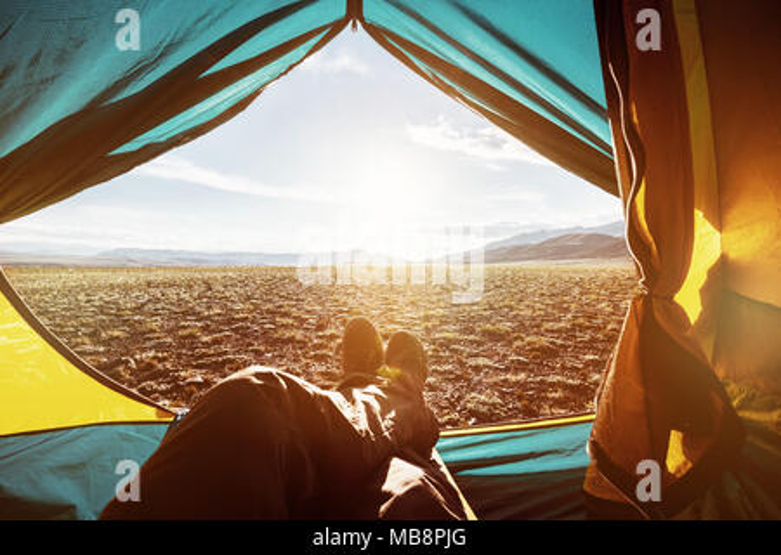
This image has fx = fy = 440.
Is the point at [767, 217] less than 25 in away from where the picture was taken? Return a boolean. false
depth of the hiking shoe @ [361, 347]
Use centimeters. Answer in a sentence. The distance from the camera to the hiking shoe @ [361, 347] is 156.2 cm.
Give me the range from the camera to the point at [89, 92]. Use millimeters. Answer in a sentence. The depth of the point at [89, 92] is 1131 mm.
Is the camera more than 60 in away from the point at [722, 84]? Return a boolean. false
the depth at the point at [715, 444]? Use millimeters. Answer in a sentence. Looking through the camera, the point at [715, 444] is about 840 mm away.
